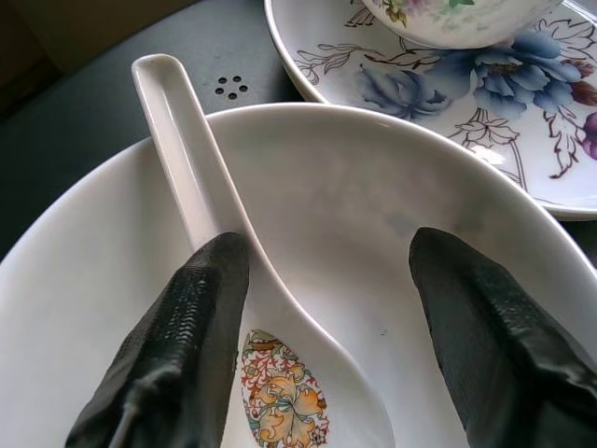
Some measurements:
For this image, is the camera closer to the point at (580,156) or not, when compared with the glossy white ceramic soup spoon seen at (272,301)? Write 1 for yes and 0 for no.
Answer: 0
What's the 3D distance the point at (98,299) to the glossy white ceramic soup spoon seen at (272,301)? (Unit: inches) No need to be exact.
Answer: I'd say 2 inches.
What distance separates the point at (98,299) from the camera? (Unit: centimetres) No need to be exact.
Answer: It's roughly 10 centimetres from the lens.
